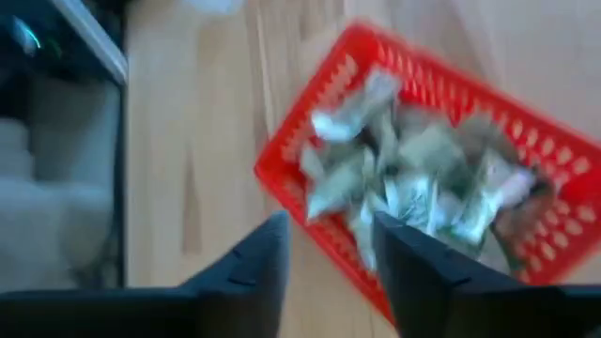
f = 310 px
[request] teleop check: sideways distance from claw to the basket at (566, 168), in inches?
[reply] For the basket at (566, 168): 3.8in right.
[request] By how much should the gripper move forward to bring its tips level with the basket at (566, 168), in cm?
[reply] Approx. 2.0cm.
